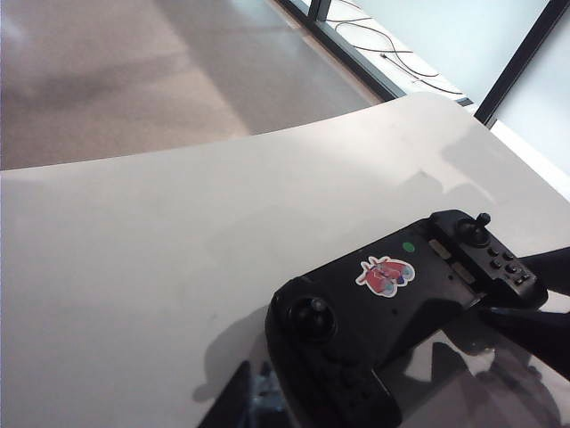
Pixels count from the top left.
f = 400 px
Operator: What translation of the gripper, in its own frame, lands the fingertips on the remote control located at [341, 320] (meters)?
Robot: Right by 0.042 meters; down by 0.119 meters; forward by 0.144 meters
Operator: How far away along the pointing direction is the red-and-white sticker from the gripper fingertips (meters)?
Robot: Approx. 0.199 meters
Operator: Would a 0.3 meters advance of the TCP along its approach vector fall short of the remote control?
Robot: No
